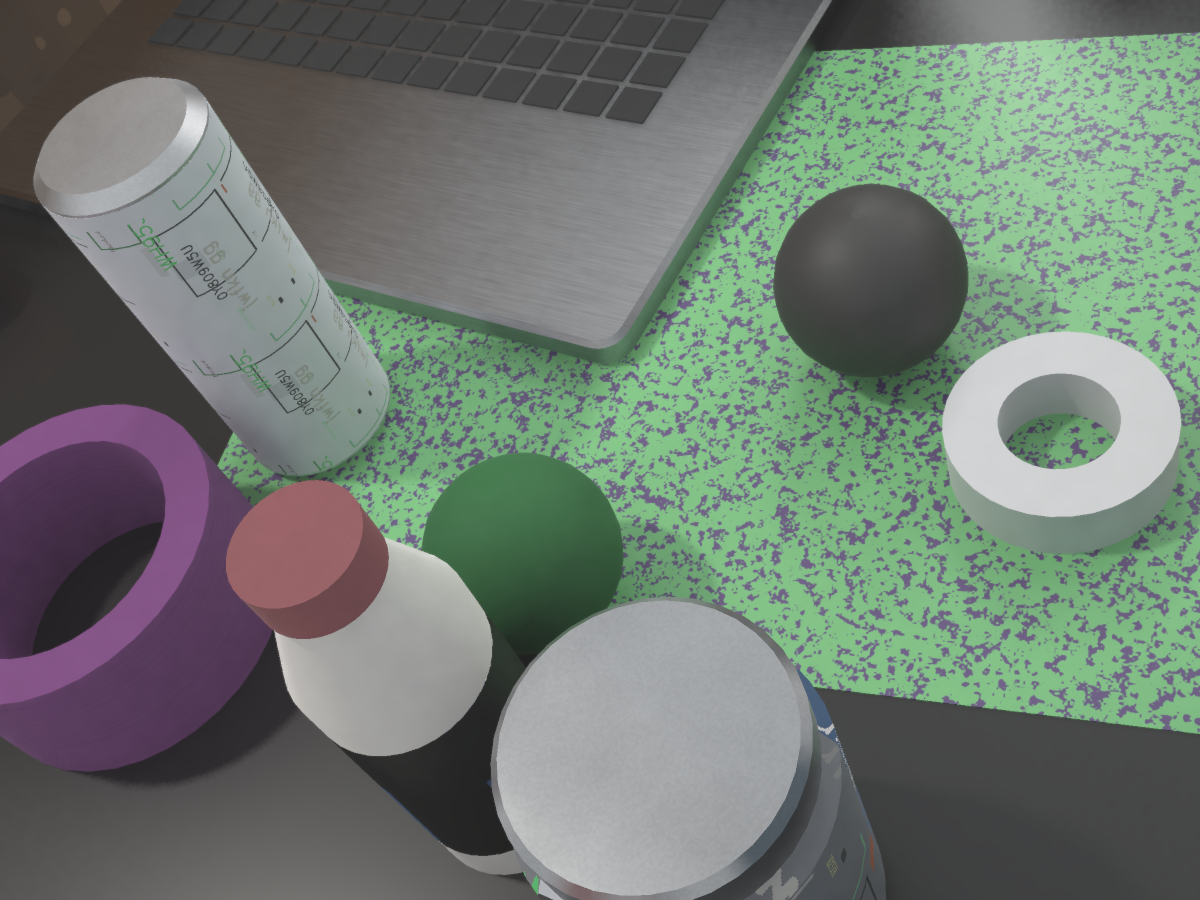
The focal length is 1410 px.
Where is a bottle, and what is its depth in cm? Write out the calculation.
Position in the image: (384, 658)
Edges: (336, 743), (474, 597)
Span in the image = sqrt((474 - 336)^2 + (743 - 597)^2) = 201 px
Real span ≈ 4.4 cm
Depth = focal length * real span / span in the image = 1410 * 4.4 / 201 = 30.9 cm
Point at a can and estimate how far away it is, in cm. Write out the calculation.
Position in the image: (213, 271)
Edges: (82, 102), (366, 442)
Span in the image = sqrt((366 - 82)^2 + (442 - 102)^2) = 443 px
Real span ≈ 13.7 cm
Depth = focal length * real span / span in the image = 1410 * 13.7 / 443 = 43.6 cm
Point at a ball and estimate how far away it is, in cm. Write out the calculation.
Position in the image: (870, 280)
Edges: (774, 280), (967, 280)
Span in the image = 967 - 774 = 193 px
Real span ≈ 5.5 cm
Depth = focal length * real span / span in the image = 1410 * 5.5 / 193 = 40.2 cm
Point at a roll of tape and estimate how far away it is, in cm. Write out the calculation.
Position in the image: (1071, 495)
Edges: (944, 442), (1179, 442)
Span in the image = 1179 - 944 = 235 px
Real span ≈ 6.0 cm
Depth = focal length * real span / span in the image = 1410 * 6.0 / 235 = 36.0 cm
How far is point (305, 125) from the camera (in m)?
0.57
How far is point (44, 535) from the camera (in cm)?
46.7
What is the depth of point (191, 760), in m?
0.42
